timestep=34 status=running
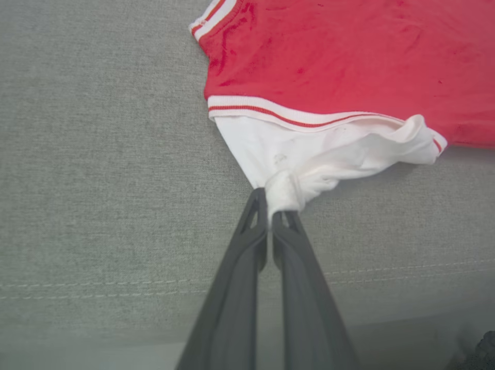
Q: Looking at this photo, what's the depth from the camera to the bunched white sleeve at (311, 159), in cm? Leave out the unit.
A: 15.0
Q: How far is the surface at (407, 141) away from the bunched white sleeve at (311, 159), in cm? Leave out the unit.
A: 6.1
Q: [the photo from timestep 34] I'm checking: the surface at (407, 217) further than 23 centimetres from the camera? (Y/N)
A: N
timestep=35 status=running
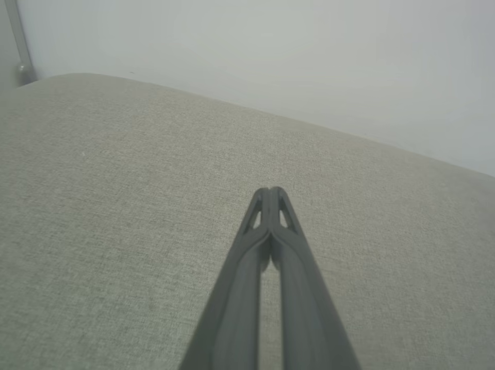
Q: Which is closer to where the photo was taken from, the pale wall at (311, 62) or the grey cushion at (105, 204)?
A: grey cushion
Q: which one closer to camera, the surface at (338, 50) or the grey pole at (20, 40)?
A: surface at (338, 50)
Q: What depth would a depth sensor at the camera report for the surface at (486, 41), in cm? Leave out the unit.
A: 48.3
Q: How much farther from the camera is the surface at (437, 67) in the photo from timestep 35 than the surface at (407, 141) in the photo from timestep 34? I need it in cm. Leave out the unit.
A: 39.5
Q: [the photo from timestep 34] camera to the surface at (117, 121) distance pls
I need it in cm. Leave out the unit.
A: 17.4
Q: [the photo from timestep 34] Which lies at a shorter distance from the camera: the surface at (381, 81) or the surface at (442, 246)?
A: surface at (442, 246)
